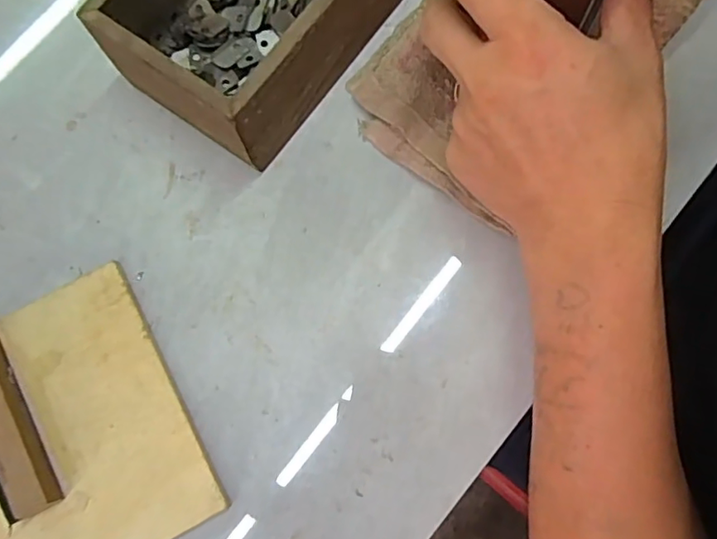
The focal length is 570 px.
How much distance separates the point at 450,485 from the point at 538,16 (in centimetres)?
21.7

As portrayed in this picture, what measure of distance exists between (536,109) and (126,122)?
9.40 inches

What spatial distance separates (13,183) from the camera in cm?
33.9

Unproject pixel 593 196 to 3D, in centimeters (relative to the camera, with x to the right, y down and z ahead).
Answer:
(9.3, -2.9, 22.8)

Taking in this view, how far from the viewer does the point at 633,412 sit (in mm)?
223

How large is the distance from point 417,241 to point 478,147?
0.078m

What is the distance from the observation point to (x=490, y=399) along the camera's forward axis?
29.2 cm

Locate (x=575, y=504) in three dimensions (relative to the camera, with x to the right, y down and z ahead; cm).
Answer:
(8.9, 9.7, 23.1)

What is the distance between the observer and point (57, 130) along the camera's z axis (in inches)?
13.58

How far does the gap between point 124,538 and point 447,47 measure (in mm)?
276

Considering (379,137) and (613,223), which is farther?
(379,137)

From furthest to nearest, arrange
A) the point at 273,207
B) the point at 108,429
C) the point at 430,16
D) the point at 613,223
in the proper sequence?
the point at 273,207 > the point at 108,429 > the point at 430,16 > the point at 613,223

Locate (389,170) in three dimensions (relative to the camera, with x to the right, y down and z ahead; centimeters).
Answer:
(1.8, -5.6, 32.8)

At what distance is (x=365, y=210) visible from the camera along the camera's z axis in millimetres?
326

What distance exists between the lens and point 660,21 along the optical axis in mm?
339

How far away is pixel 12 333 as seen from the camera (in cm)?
30.5

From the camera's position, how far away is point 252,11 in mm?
329

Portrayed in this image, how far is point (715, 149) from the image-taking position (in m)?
0.327

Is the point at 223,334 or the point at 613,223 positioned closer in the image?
the point at 613,223

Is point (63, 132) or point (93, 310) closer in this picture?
point (93, 310)

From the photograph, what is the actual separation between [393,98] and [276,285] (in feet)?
0.410

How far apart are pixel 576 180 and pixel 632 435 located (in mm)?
103

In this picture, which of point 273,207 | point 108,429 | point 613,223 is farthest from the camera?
point 273,207
